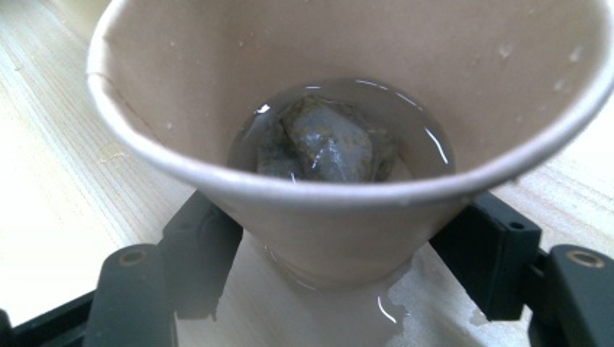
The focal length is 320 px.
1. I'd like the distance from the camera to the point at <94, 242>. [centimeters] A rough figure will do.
Estimated at 12 centimeters.
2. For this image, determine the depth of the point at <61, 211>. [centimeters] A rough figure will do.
The depth is 13 centimeters.
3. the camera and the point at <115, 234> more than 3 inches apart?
Yes.
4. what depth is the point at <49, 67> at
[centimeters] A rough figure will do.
Roughly 19 centimeters.
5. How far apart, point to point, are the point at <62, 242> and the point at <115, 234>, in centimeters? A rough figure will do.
2 centimeters
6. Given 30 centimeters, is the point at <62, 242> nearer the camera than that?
Yes.
